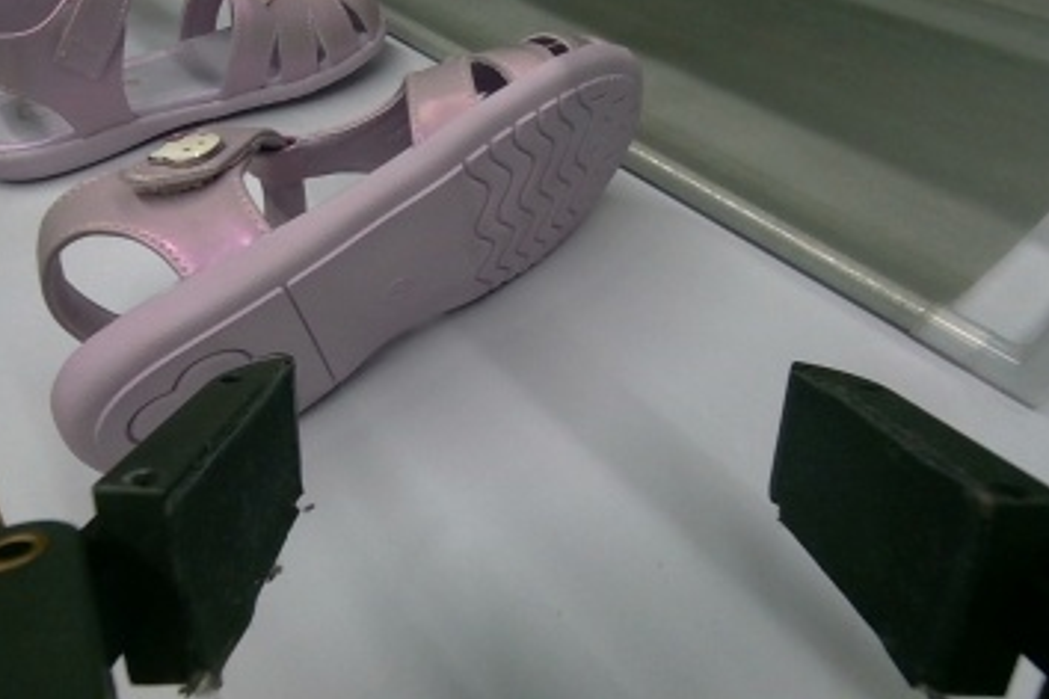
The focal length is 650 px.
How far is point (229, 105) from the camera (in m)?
0.276
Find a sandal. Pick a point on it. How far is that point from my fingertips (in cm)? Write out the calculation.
Where the fingertips would meet: pixel (524, 383), depth ≈ 11.2 cm
Sandal: pixel (490, 152), depth ≈ 15.0 cm
Forward = object depth − fingertip depth = 15.0 − 11.2 = 3.8 cm
Right of the fingertips ≈ -0.5 cm
Down from the fingertips ≈ -5.2 cm
Total distance = √(forward² + right² + down²) = √(3.8² + (-0.5)² + (-5.2)²) = 6.5 cm
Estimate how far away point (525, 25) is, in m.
0.319
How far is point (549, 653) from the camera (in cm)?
13.6
